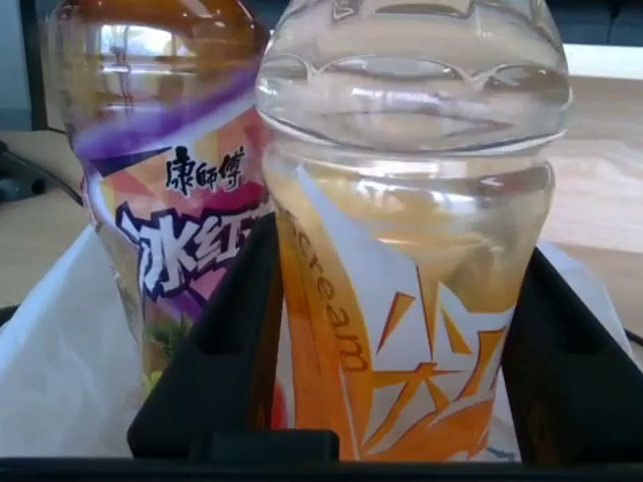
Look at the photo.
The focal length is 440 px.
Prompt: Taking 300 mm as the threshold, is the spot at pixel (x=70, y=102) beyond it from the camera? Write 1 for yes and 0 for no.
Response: 0

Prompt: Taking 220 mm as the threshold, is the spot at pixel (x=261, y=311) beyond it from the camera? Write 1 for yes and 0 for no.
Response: 0

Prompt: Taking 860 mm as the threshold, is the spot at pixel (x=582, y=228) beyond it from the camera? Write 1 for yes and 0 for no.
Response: 0

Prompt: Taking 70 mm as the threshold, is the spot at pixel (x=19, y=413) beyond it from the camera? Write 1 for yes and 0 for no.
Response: 1

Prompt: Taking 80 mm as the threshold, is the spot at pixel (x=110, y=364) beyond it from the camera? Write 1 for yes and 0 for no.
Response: 1

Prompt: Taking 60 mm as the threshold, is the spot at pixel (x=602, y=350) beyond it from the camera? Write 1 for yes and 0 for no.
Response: 1

